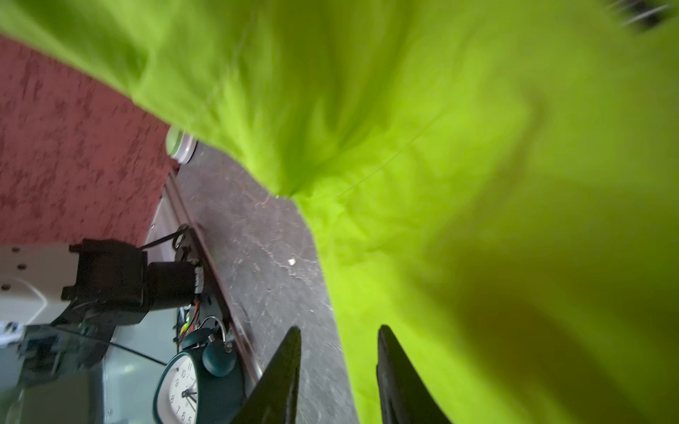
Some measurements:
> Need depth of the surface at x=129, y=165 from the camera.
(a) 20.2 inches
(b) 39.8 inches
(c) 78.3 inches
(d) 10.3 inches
(a)
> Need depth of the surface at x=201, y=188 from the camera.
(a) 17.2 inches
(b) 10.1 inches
(a)
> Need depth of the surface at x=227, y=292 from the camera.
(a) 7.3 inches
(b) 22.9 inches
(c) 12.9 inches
(c)
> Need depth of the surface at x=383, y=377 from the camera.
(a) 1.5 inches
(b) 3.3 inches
(b)
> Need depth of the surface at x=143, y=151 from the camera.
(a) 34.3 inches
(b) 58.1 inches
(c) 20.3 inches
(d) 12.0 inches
(c)
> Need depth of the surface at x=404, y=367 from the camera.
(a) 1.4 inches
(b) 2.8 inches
(b)
